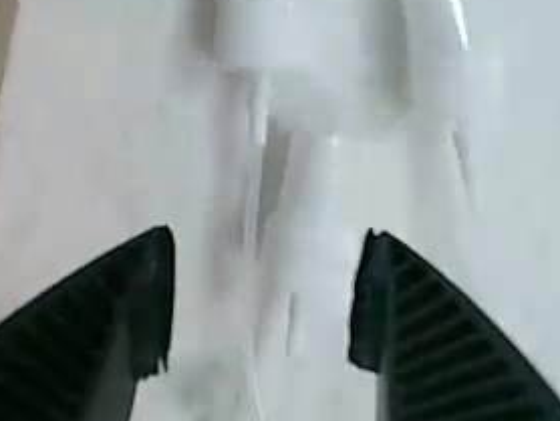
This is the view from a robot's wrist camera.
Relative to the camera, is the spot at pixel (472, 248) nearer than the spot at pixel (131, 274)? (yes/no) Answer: No.
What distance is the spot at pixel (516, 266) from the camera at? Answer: Approx. 10.5 in.
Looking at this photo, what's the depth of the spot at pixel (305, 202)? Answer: Approx. 9.8 in.
